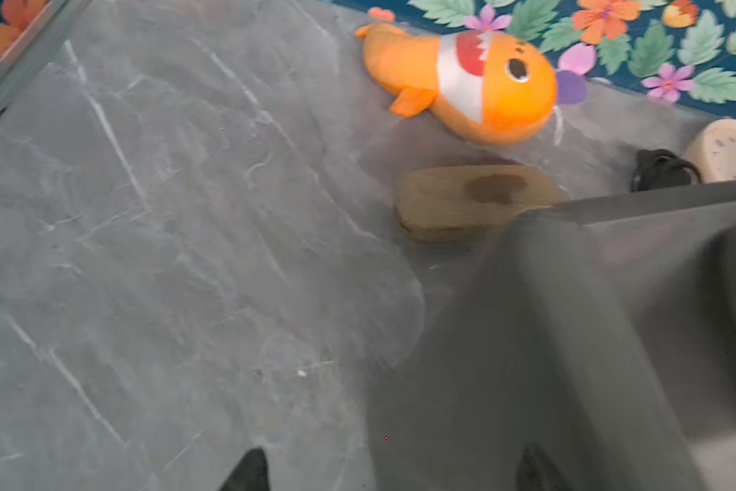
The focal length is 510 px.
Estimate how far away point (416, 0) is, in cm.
62.2
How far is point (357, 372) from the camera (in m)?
0.39
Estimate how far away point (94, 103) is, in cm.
46.9
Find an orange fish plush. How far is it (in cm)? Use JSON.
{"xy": [475, 75], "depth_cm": 46.0}
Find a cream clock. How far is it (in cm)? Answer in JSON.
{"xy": [734, 151], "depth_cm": 57.6}
